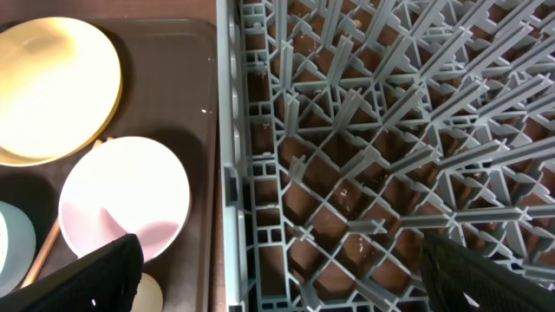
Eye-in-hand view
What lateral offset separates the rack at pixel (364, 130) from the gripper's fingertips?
Maybe 9.7 cm to the right.
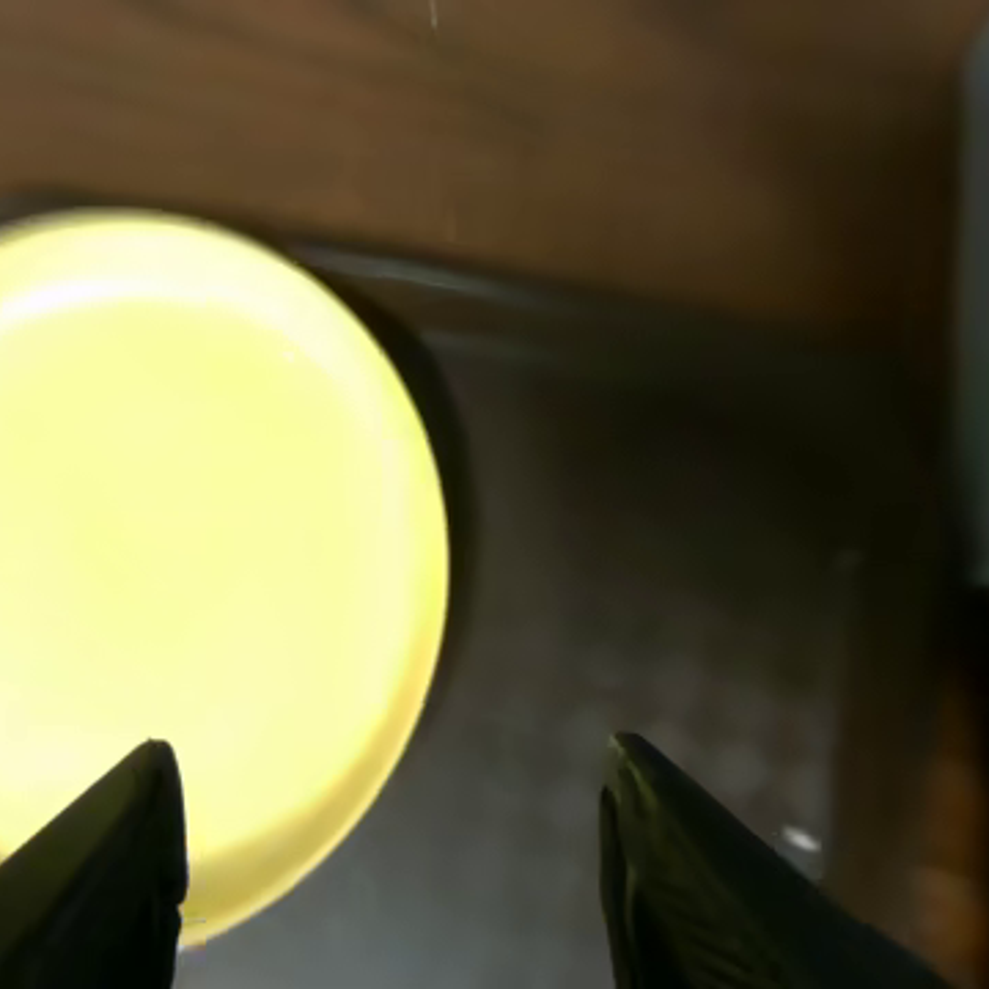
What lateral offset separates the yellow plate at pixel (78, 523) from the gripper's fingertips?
Maybe 8.2 cm to the left.
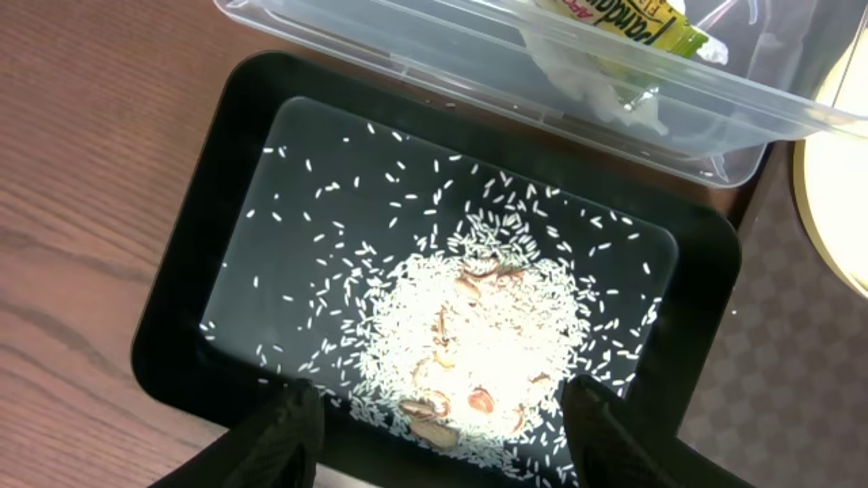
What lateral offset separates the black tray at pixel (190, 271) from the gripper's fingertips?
Maybe 13.5 cm to the left.
